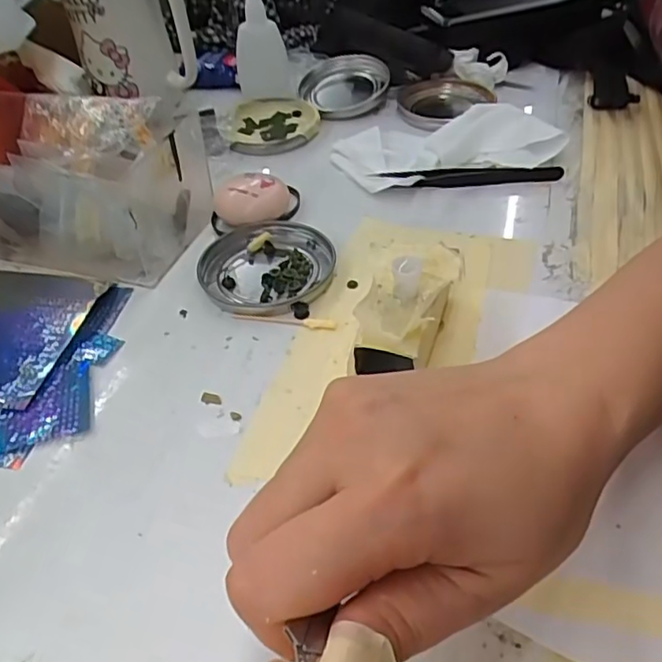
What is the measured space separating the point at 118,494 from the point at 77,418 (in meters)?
0.05

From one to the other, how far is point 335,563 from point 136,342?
0.22 m

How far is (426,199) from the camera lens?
41.5 cm

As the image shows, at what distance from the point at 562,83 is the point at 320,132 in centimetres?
22.0

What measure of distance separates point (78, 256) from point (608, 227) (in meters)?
0.32

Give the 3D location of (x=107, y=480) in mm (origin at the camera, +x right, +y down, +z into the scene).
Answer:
(-97, 65, 263)

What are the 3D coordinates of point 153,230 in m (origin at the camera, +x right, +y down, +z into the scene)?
(-0.104, -0.059, 0.353)

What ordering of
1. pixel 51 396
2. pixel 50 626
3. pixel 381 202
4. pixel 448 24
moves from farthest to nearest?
pixel 448 24 → pixel 381 202 → pixel 51 396 → pixel 50 626

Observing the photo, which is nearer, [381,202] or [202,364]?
[202,364]

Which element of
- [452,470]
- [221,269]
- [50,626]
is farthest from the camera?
[221,269]

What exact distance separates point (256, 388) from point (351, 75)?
358mm

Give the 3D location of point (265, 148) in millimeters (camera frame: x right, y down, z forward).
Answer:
(-50, -139, 462)

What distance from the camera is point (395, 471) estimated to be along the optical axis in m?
0.14

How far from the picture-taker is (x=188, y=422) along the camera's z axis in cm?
28.6

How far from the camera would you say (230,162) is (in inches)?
18.06

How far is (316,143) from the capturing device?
0.47 metres

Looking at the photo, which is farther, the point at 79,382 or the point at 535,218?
the point at 535,218

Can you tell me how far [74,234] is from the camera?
352 millimetres

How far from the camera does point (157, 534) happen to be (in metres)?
0.24

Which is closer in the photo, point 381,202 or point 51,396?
point 51,396

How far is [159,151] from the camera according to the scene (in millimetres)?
336

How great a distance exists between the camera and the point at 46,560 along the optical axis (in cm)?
23.9

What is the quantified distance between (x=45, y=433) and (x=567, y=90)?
47.7 cm
